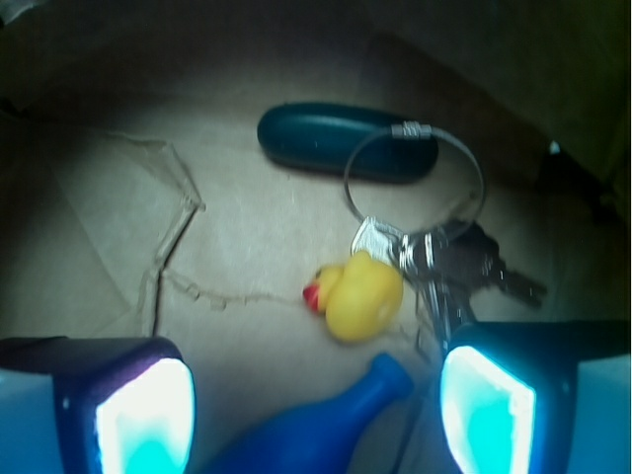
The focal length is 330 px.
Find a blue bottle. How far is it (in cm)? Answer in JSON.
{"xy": [326, 420], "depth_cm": 11.0}
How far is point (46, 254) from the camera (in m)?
0.133
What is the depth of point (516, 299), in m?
0.127
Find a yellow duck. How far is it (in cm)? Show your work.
Position in the image: (360, 294)
Edge pixels: (334, 265), (385, 327)
Apparent span = sqrt((385 - 334)**2 + (327 - 265)**2) = 80 px
Real span ~ 2.8 cm
Depth = focal length * real span / apparent span = 330 * 2.8 / 80 = 11.5 cm
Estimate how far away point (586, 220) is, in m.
0.125
